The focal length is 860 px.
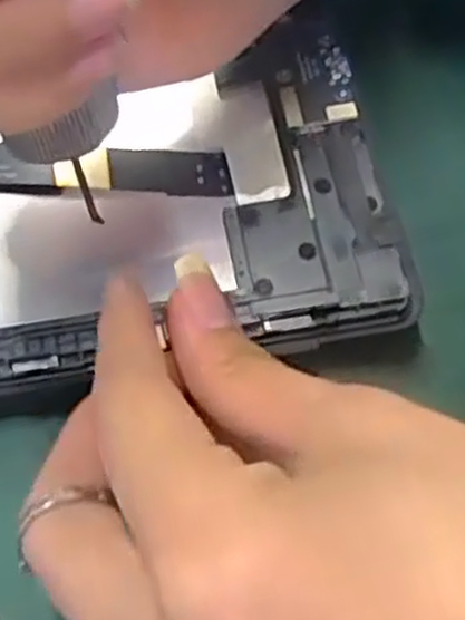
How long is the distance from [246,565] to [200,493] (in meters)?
0.015

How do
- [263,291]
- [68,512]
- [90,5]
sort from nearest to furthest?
1. [90,5]
2. [68,512]
3. [263,291]

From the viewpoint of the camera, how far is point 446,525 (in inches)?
6.08

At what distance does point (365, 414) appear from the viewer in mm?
180

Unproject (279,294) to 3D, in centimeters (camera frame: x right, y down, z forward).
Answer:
(1.2, -0.4, 22.9)

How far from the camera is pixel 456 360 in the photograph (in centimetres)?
25.3

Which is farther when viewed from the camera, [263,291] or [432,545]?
[263,291]

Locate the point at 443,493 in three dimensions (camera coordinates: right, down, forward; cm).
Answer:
(3.6, 3.1, 15.9)

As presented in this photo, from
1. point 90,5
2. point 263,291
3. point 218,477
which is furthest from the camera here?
point 263,291

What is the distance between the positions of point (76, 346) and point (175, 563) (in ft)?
0.292

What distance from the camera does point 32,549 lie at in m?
0.184

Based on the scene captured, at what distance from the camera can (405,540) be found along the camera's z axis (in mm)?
152

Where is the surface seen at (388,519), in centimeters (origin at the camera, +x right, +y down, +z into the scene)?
(2.6, 3.4, 15.4)

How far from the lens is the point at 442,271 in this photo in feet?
0.846

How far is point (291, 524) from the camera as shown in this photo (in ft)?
0.501

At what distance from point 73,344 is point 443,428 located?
0.097m

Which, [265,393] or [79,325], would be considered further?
[79,325]

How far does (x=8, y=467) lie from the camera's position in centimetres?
24.1

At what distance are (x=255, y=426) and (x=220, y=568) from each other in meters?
0.051

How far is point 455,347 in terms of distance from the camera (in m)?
0.254

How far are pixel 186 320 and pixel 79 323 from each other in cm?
3.2

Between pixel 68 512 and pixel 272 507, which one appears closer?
pixel 272 507
